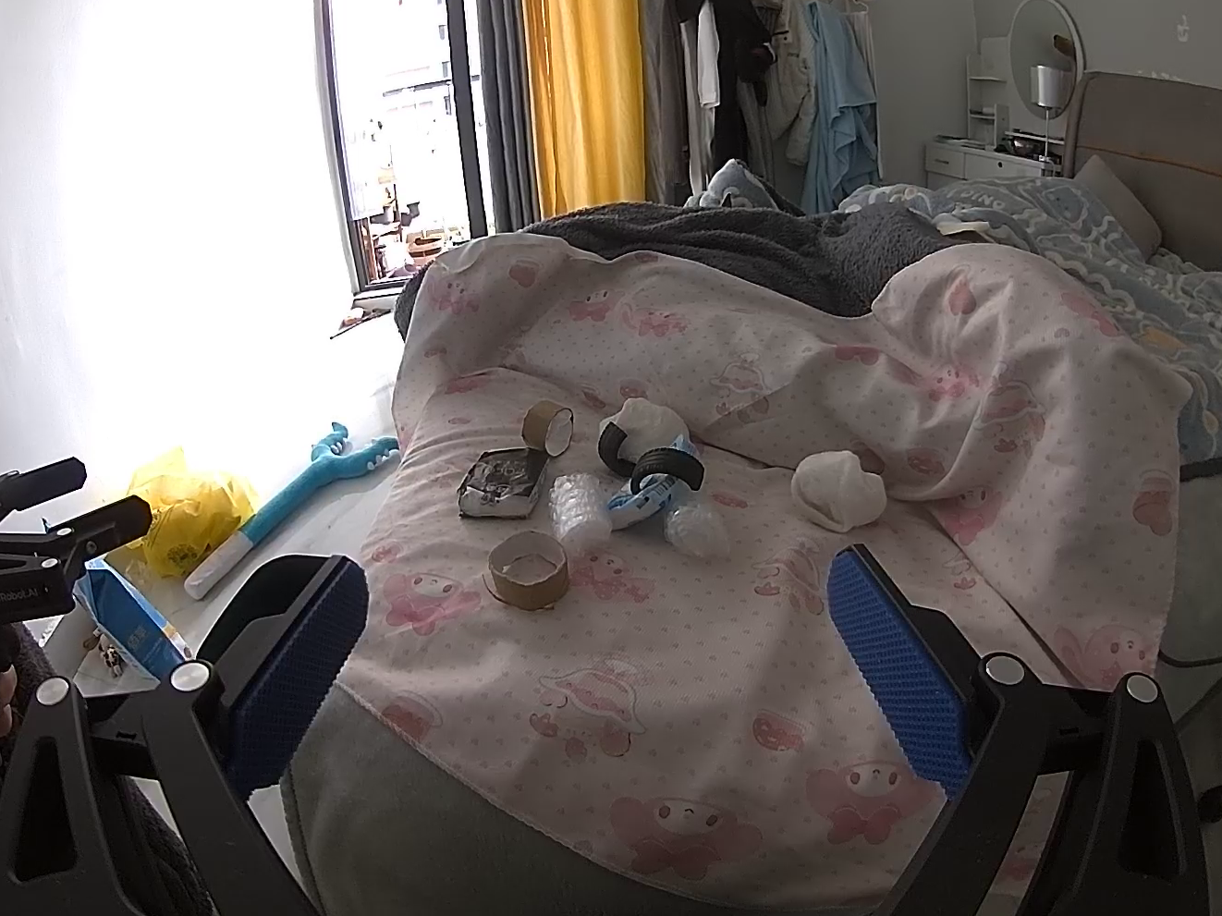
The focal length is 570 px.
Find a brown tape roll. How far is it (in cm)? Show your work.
Pixel: (530, 570)
Edges: (487, 565), (569, 575)
Apparent size = sqrt((569 - 487)**2 + (575 - 565)**2) = 83 px
Actual size ~ 4.8 cm
Depth = focal length * actual size / apparent size = 570 * 4.8 / 83 = 33.0 cm
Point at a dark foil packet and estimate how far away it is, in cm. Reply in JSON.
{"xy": [505, 482], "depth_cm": 40.4}
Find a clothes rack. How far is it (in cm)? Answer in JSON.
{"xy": [773, 42], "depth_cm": 175.6}
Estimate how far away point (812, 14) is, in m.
1.666
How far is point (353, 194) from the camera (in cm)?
232.6
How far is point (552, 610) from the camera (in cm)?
30.6
